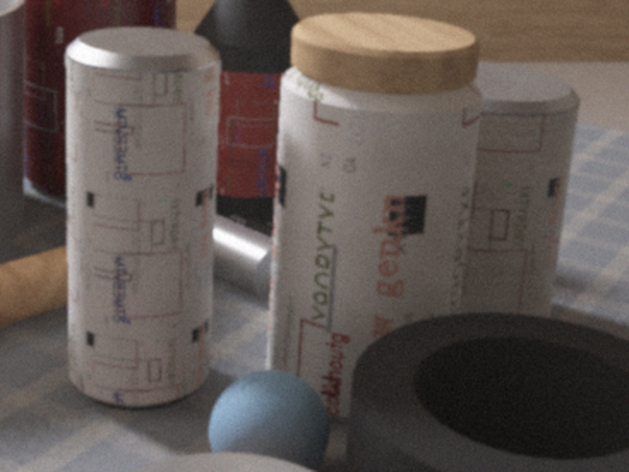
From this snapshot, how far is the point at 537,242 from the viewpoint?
18.74 inches

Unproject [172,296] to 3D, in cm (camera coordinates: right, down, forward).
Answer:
(-5.1, 2.1, 41.3)

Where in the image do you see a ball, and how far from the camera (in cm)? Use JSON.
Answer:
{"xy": [271, 419], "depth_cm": 36.6}

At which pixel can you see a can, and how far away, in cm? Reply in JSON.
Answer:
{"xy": [141, 213], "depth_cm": 39.7}

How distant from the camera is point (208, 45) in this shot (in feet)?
1.316

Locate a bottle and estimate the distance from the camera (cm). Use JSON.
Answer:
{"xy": [249, 79], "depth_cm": 58.2}

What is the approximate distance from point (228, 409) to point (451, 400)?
0.261ft

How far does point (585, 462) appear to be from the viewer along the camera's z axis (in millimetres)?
325

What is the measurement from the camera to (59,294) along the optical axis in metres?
0.490

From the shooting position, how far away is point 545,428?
406 mm

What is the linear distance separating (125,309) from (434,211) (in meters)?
0.114

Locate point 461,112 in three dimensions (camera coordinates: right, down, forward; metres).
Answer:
(0.051, -0.042, 0.390)

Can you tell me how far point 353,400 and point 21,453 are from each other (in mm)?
124

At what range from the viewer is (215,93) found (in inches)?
15.81

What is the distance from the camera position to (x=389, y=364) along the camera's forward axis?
0.373 metres

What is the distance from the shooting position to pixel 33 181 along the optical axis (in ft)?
2.075
